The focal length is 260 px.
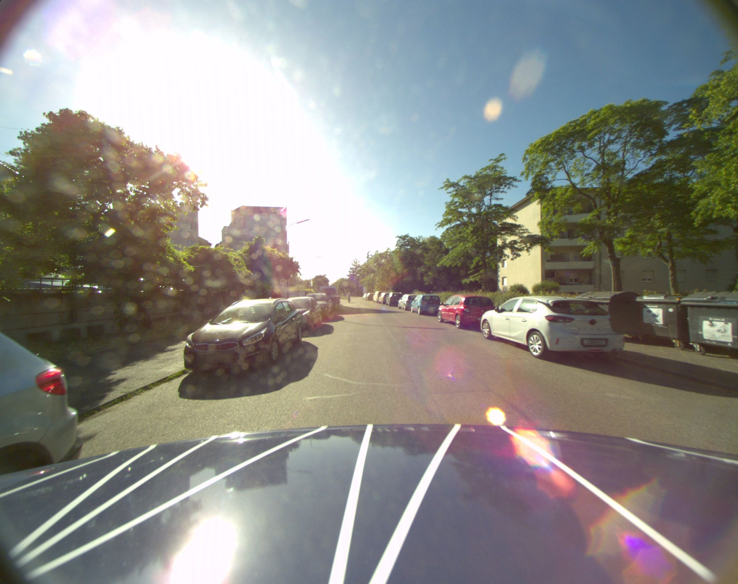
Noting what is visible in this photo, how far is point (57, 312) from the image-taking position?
8.52m

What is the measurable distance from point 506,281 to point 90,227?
4373 centimetres

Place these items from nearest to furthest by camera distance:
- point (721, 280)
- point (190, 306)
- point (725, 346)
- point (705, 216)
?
point (725, 346) → point (705, 216) → point (190, 306) → point (721, 280)

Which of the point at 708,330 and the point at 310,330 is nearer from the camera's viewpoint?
the point at 708,330

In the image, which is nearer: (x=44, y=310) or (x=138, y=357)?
(x=138, y=357)

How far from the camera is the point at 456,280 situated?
51.5 metres

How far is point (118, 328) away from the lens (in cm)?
885

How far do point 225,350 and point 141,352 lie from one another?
4551 millimetres

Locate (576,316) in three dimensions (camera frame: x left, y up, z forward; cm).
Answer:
(-453, -47, 571)

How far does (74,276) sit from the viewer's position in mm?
8763

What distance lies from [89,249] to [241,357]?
8230 millimetres

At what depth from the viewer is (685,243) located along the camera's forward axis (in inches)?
685

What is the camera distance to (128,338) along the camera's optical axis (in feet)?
30.6

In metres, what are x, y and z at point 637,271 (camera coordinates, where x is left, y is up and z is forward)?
(-30.93, 2.77, 30.02)

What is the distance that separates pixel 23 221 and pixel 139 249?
2.69 metres

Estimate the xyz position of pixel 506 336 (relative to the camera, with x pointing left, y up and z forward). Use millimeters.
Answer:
(-3769, -1136, 7185)

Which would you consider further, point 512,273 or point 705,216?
point 512,273

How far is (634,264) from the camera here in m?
30.0

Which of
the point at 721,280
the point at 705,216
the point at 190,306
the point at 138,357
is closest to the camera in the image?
the point at 138,357

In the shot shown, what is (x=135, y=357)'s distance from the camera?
273 inches

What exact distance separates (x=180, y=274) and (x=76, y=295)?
4080 mm

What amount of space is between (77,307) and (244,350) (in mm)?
8673

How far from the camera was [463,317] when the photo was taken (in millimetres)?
10677
